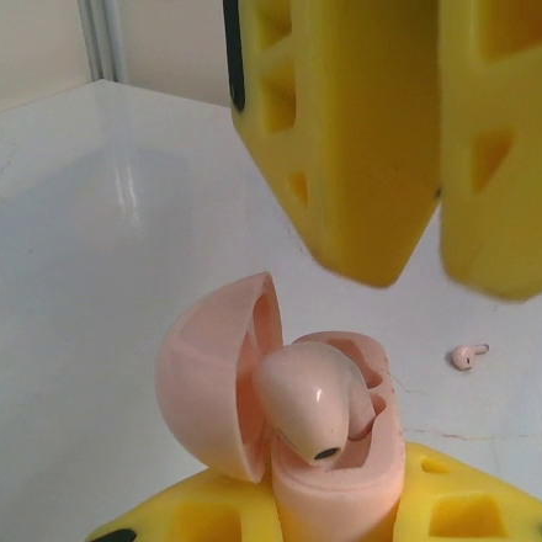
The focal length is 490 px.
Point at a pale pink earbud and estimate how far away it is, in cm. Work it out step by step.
Location: (311, 388)
Edge pixels: (282, 348), (345, 442)
Size in the image = √((345 − 282)² + (442 − 348)²) = 113 px
Real size ≈ 1.6 cm
Distance = focal length × real size ÷ size in the image = 490 × 1.6 ÷ 113 = 6.9 cm
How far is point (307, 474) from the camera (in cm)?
6.6
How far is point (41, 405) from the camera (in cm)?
26.7
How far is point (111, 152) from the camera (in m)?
0.53
